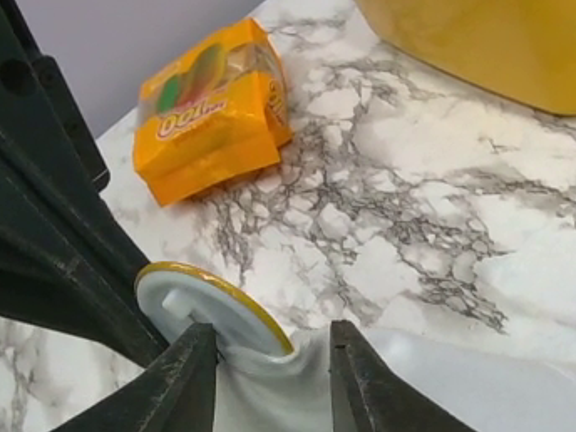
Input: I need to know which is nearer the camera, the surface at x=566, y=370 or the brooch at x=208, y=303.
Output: Looks like the brooch at x=208, y=303.
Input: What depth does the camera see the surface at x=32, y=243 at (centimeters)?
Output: Close to 15.3cm.
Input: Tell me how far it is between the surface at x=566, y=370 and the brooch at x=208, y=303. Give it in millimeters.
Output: Looks like 256mm.
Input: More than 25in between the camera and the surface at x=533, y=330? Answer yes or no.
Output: no
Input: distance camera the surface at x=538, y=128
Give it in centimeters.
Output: About 46.2cm from the camera.
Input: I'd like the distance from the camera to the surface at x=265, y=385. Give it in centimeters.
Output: Looks like 15.2cm.
